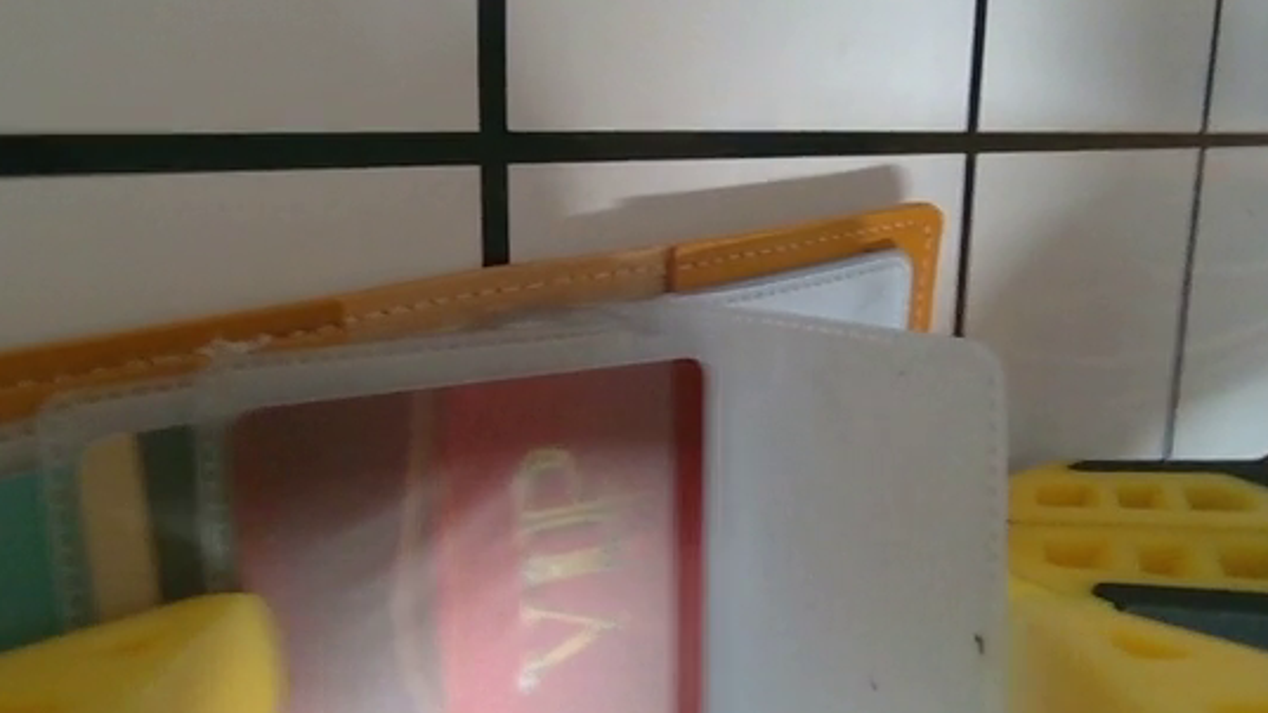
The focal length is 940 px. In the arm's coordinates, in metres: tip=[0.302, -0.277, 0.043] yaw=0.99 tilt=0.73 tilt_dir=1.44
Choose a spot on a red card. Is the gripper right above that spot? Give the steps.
Red card: pixel (471, 555)
Where the gripper would land: (524, 570)
Offset right in the image ~ -0.007 m
Offset up in the image ~ 0.004 m
Image right, in the arm's axes = (cos(yaw), sin(yaw)) = (cos(0.99), sin(0.99)) = (0.549, 0.836)
Image up, in the arm's axes = (-sin(yaw), cos(yaw)) = (-0.836, 0.549)
Move = offset right * image right + offset up * image up = -0.007 * (0.549, 0.836) + 0.004 * (-0.836, 0.549) = (-0.007, -0.004) m
Target = tip + move = (0.302, -0.277) + (-0.007, -0.004) = (0.295, -0.281) m
Distance to move = sqrt((-0.007)**2 + (-0.004)**2) = 0.008 m
Lined up (within 0.02 m)? 0.008 < 0.02, so yes
